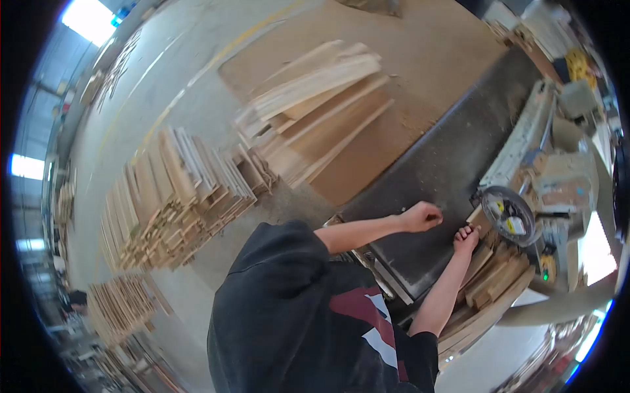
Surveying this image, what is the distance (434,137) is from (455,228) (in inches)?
12.36

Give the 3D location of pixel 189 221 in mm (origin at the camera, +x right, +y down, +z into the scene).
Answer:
(-724, 167, 938)

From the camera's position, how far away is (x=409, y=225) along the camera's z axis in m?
0.501

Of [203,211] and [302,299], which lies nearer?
[302,299]

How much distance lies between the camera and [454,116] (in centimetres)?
56.8

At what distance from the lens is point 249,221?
144.0 centimetres

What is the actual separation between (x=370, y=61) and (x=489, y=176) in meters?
0.525

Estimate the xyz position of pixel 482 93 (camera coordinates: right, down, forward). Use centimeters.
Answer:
(66.6, -40.2, 55.3)

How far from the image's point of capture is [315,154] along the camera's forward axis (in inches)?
22.81

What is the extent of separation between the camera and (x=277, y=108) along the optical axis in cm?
50.7

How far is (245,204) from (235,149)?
44.0 centimetres

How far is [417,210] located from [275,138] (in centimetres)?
45.9

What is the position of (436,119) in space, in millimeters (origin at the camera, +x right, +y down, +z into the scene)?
(414, -257, 606)

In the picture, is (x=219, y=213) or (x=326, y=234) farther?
(x=219, y=213)

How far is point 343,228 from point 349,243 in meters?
0.037

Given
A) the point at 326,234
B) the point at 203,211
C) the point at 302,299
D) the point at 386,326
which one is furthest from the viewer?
the point at 203,211

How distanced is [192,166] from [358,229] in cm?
73.3

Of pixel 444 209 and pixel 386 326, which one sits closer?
pixel 386 326

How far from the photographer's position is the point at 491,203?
481 millimetres

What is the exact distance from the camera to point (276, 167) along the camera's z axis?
0.582 meters

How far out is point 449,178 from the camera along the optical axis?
56.7 cm

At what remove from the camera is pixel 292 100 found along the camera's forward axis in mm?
499

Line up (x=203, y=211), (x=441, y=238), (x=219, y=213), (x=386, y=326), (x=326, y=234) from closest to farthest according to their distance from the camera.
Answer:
(x=386, y=326) → (x=326, y=234) → (x=441, y=238) → (x=203, y=211) → (x=219, y=213)
